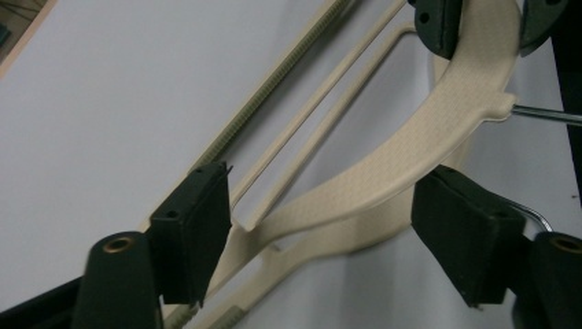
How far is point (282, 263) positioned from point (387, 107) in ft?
0.315

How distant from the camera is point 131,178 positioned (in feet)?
0.652

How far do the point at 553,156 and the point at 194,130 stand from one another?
0.621 feet

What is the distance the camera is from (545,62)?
138mm

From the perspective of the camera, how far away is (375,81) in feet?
0.546

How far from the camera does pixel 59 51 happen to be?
317 millimetres

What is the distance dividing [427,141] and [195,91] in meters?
0.175

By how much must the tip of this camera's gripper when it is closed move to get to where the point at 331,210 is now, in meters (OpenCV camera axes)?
(0.002, 0.006, -0.025)

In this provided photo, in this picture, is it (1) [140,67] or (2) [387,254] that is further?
(1) [140,67]

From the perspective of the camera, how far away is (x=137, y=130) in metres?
0.217

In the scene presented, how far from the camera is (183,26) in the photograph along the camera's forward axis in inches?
10.10

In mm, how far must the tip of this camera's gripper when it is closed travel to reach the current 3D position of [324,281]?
47

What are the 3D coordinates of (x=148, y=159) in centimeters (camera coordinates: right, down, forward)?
(-9.6, -0.3, 20.0)

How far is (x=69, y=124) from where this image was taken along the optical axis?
0.252m

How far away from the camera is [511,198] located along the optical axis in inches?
4.68

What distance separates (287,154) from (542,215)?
11.4 centimetres

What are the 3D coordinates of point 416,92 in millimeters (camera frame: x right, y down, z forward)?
(65, -38, 155)

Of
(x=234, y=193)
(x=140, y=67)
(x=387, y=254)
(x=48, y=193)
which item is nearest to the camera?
(x=387, y=254)

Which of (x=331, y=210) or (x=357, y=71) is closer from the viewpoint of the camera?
(x=331, y=210)

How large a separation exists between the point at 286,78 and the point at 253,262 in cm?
11.4

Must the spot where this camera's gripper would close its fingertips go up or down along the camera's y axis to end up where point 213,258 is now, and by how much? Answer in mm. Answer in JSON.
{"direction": "down", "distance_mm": 20}

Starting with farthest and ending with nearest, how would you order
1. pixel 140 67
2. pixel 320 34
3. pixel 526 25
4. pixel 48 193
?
pixel 140 67
pixel 48 193
pixel 320 34
pixel 526 25

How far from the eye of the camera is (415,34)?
17.1cm

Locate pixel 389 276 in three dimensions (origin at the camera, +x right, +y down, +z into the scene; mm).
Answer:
(40, 46, 122)

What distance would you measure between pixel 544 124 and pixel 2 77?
0.492 meters

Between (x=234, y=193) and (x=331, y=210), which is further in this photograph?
(x=234, y=193)

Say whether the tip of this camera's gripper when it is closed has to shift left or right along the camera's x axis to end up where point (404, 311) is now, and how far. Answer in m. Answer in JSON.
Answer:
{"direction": "right", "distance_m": 0.034}
